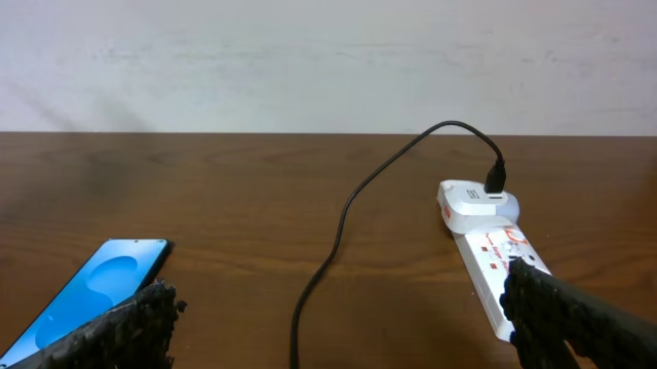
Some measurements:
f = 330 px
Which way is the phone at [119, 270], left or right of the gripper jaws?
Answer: left
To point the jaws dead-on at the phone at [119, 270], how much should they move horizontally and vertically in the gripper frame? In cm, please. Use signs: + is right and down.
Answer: -20.4, 14.2
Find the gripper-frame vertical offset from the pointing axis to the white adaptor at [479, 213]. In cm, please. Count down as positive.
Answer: 9.0
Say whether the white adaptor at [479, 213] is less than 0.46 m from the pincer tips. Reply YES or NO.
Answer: YES
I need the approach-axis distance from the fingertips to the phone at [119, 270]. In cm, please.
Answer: 18.7
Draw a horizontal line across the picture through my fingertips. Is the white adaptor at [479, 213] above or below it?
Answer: above
